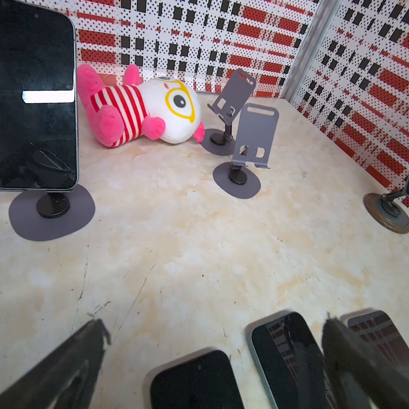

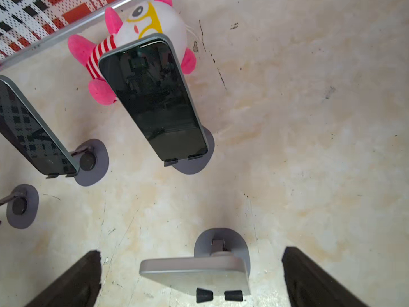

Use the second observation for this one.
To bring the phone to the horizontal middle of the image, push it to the right.
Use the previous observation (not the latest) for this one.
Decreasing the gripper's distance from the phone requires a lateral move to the left.
